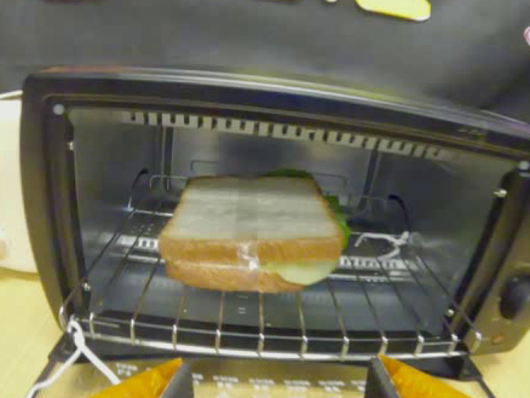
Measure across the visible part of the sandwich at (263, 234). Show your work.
Real span ≈ 9.7 cm
Edges: (160, 234), (346, 234)
Span in pixels = 346 − 160 = 186 px
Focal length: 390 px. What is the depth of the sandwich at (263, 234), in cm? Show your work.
Depth = focal length × real span ÷ span in pixels = 390 × 9.7 ÷ 186 = 20.3 cm
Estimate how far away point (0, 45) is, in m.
0.481
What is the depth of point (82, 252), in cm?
19.7
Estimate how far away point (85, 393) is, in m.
0.182
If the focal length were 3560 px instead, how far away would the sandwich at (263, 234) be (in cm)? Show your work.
Depth = focal length × real span ÷ span in pixels = 3560 × 9.7 ÷ 186 = 185.7 cm
